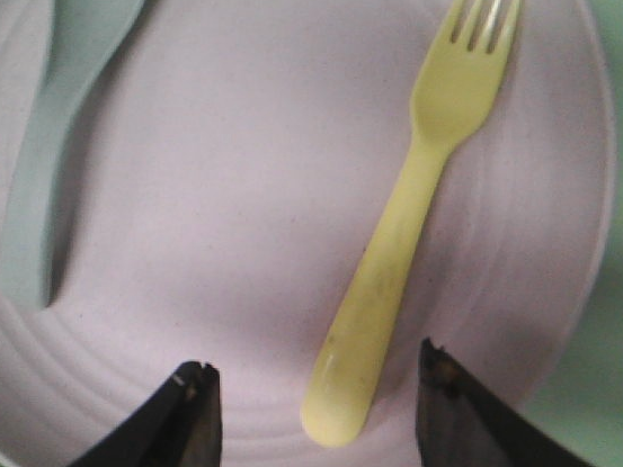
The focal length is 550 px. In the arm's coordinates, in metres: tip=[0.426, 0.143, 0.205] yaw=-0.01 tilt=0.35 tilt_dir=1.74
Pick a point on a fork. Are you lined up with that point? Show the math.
Fork: pixel (457, 84)
Where the gripper would land: (330, 337)
Gap right in the picture ≈ 0.042 m
Gap up in the picture ≈ 0.081 m
Picture right, in the arm's axes = (cos(yaw), sin(yaw)) = (cos(-0.01), sin(-0.01)) = (1.000, -0.010)
Picture up, in the arm's axes = (-sin(yaw), cos(yaw)) = (0.010, 1.000)
Move = gap right × picture right + gap up × picture up = 0.042 × (1.000, -0.010) + 0.081 × (0.010, 1.000) = (0.043, 0.081) m
Goal = tip + move = (0.426, 0.143) + (0.043, 0.081) = (0.469, 0.224) m
Distance to move = √(0.043² + 0.081²) = 0.092 m
Lined up (within 0.02 m)? 0.092 ≥ 0.02, so no
